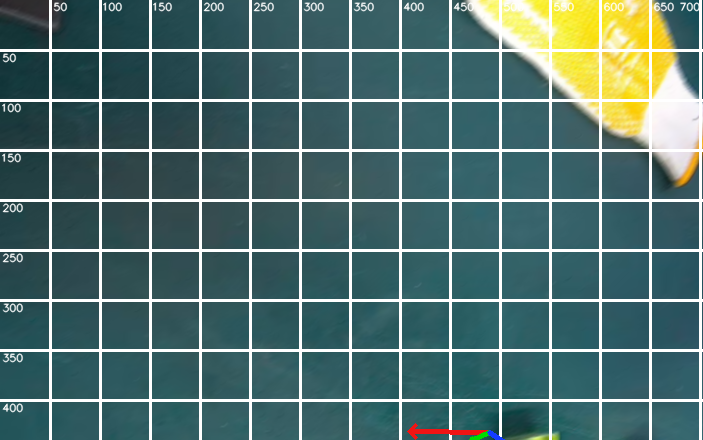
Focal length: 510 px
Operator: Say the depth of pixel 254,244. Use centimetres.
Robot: about 24.9 cm
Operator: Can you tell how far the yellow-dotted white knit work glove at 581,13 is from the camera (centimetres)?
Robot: about 34.0 cm
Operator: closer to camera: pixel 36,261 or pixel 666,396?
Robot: pixel 36,261
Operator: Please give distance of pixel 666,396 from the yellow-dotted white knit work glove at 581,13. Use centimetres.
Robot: about 24.7 cm
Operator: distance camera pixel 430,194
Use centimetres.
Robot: about 28.4 cm
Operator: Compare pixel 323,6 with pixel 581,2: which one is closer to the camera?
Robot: pixel 323,6
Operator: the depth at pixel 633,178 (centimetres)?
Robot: about 33.8 cm
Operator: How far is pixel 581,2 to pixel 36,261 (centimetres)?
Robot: about 32.9 cm
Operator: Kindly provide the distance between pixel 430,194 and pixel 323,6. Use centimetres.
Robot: about 10.2 cm
